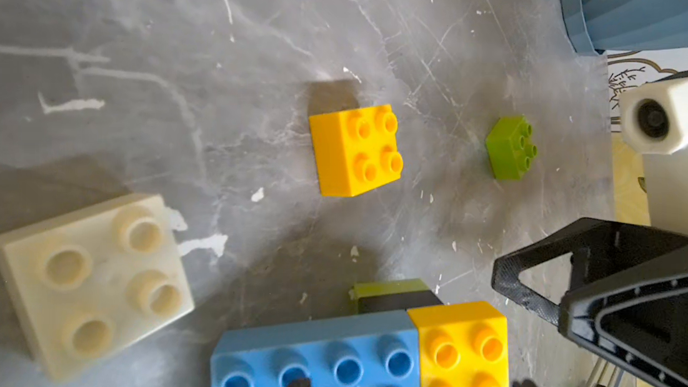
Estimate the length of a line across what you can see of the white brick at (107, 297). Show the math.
Actual size ≈ 3.3 cm
Edge pixels: (75, 211), (126, 346)
Size in pixels = √((126 - 75)² + (346 - 211)²) = 144 px
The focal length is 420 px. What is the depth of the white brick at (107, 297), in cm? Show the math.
Distance = focal length · actual size / size in pixels = 420 · 3.3 / 144 = 9.6 cm
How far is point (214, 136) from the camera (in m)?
0.14
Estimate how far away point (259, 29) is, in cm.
15.3
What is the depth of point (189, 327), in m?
0.13
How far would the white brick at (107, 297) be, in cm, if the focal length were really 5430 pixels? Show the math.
Distance = focal length · actual size / size in pixels = 5430 · 3.3 / 144 = 124.4 cm
